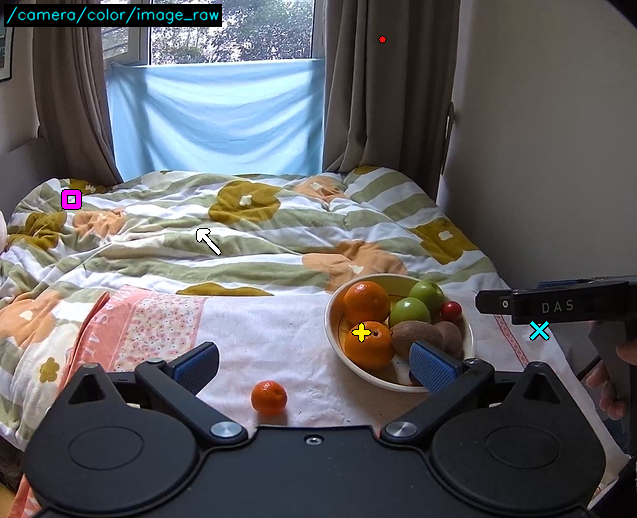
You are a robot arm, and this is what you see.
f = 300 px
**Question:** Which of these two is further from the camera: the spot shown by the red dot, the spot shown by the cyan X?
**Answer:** The spot shown by the red dot is further away.

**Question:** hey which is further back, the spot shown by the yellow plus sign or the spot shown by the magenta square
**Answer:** The spot shown by the magenta square is the farther one.

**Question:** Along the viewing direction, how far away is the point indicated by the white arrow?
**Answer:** Around 88.2 centimeters.

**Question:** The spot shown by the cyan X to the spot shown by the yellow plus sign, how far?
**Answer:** approx 31.0 centimeters

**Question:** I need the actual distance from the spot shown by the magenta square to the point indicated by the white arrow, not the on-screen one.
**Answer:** Just about 75.5 centimeters.

